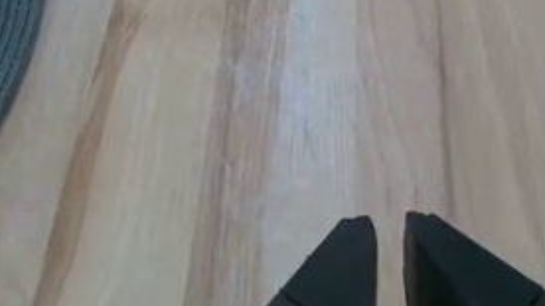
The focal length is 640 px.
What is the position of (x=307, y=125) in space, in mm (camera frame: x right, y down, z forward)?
(11, -8, 193)

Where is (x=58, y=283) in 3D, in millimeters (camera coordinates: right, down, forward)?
(-61, 37, 192)

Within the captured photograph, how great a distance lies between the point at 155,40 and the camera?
23.0cm

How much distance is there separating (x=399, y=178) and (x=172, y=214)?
6.7 centimetres

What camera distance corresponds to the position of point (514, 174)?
0.542ft

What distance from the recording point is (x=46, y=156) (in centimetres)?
21.8

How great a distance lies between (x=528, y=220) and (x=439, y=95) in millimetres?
45

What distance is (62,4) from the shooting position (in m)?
0.254

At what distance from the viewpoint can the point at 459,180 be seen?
169 mm

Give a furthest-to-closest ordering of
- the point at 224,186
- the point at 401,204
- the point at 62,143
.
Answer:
the point at 62,143
the point at 224,186
the point at 401,204

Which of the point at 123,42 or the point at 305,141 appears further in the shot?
the point at 123,42

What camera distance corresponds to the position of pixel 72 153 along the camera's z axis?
215 mm

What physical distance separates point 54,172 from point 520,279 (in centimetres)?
16.9

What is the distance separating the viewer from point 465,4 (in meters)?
0.197

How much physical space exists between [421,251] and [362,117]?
10.2 centimetres

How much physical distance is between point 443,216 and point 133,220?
0.091 m

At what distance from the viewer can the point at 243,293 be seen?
0.568ft

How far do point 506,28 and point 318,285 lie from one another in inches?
5.49

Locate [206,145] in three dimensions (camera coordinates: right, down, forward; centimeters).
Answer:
(-2.0, -0.3, 20.0)

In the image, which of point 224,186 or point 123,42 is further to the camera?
point 123,42

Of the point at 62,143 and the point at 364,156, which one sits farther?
the point at 62,143

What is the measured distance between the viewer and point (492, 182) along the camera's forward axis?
0.166m

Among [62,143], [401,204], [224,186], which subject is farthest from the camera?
[62,143]
